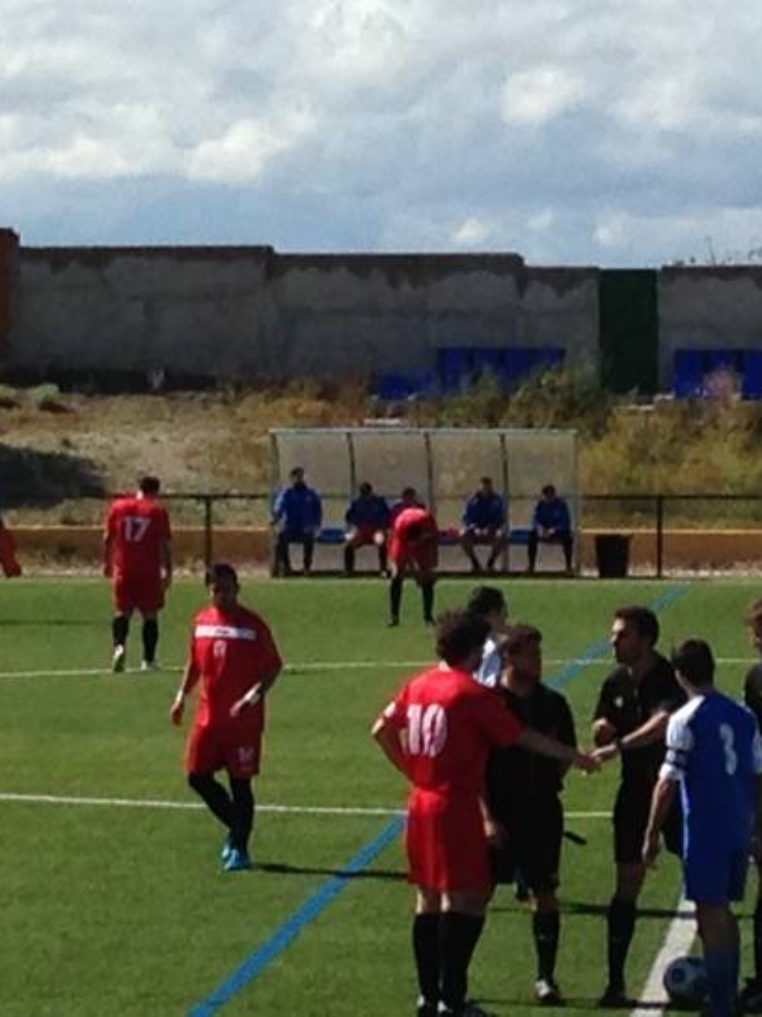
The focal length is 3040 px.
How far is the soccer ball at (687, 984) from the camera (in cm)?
1271.9
